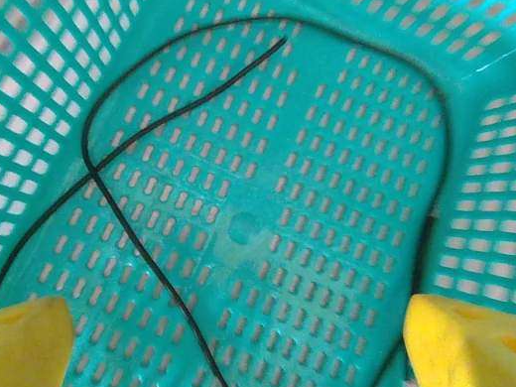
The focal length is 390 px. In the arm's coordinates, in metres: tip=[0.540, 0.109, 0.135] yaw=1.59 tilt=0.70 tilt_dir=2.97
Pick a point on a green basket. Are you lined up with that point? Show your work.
Green basket: at (241, 227)
Going straight down, the gripper lands at: (204, 288)
Error right in the image ≈ 0.020 m
Error up in the image ≈ 0.031 m
Image right, in the arm's axes = (cos(yaw), sin(yaw)) = (cos(1.59), sin(1.59)) = (-0.019, 1.000)
Image up, in the arm's axes = (-sin(yaw), cos(yaw)) = (-1.000, -0.019)
Move = error right × image right + error up × image up = 0.020 × (-0.019, 1.000) + 0.031 × (-1.000, -0.019) = (-0.031, 0.019) m
Goal = tip + move = (0.540, 0.109) + (-0.031, 0.019) = (0.509, 0.128) m
Length of the move = √((-0.031)² + 0.019²) = 0.036 m
Lined up (within 0.02 m)? 0.036 ≥ 0.02, so no
